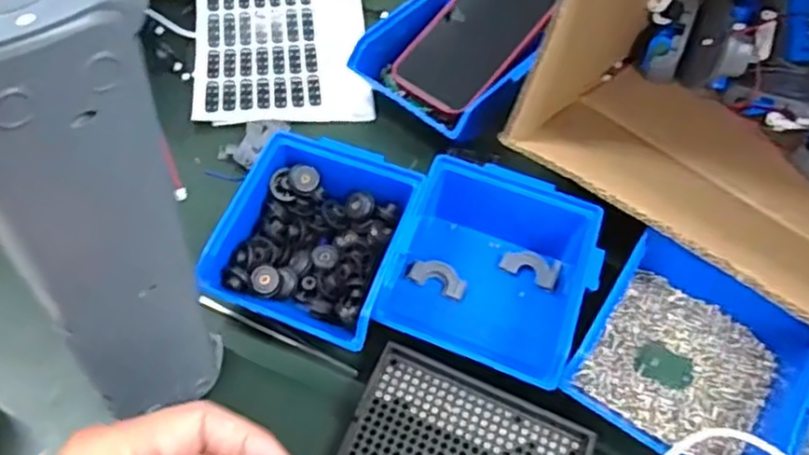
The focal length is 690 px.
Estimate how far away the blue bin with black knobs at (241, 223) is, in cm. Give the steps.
Edge pixels: (350, 145), (273, 320)
Actual size ≈ 13.5 cm
Size in the image = sqrt((350 - 273)^2 + (320 - 145)^2) = 191 px
Distance from the camera = focal length * actual size / size in the image = 690 * 13.5 / 191 = 48.8 cm
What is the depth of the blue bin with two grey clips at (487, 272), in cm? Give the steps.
Edge pixels: (415, 208), (599, 283)
Actual size ≈ 13.5 cm
Size in the image = sqrt((599 - 415)^2 + (283 - 208)^2) = 199 px
Distance from the camera = focal length * actual size / size in the image = 690 * 13.5 / 199 = 46.8 cm
